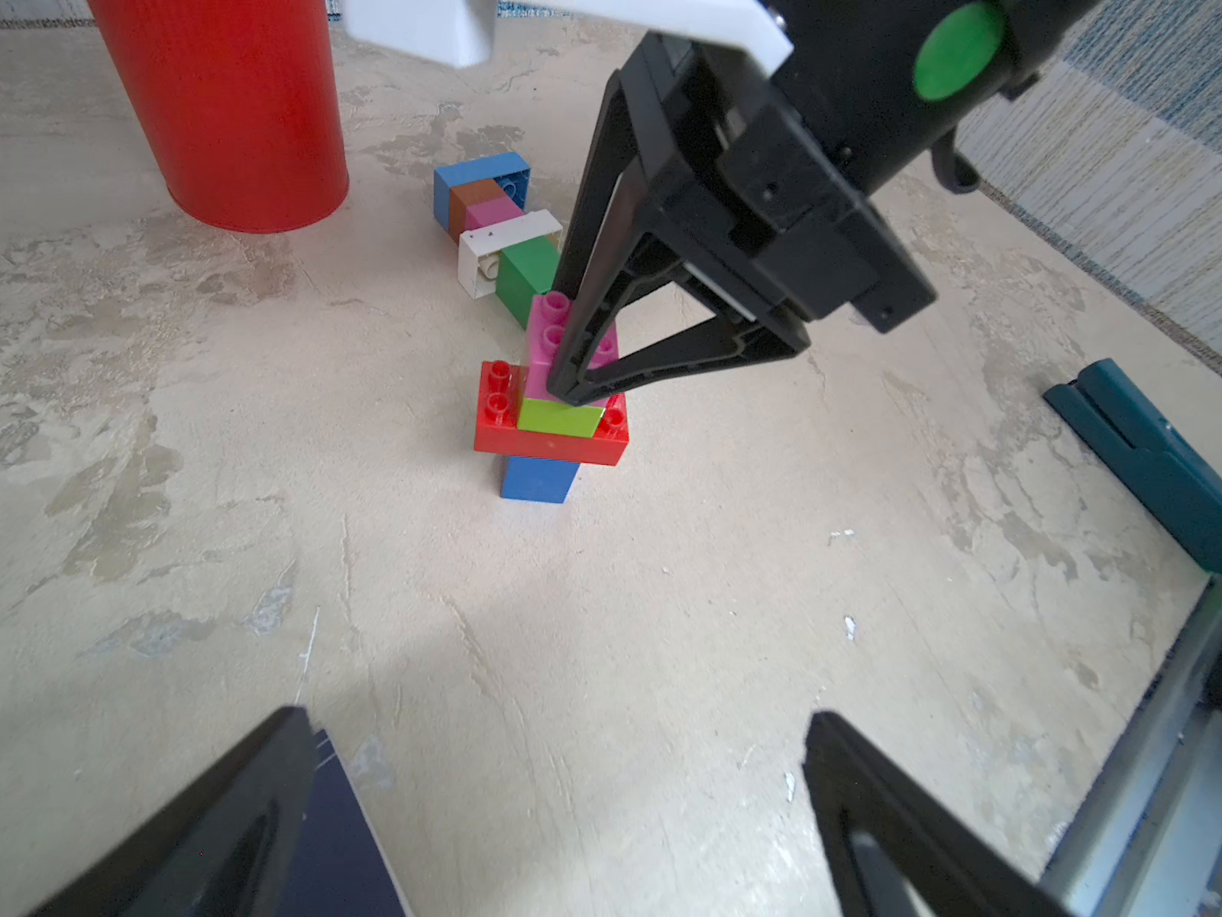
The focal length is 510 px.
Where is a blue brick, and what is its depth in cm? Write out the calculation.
Location: (539, 479)
Edges: (504, 476), (571, 484)
Span in pixels = sqrt((571 - 504)**2 + (484 - 476)**2) = 67 px
True span ~ 3.1 cm
Distance = focal length * true span / span in pixels = 510 * 3.1 / 67 = 23.6 cm
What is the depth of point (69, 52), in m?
0.364
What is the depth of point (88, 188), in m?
0.299
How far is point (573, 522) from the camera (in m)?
0.250
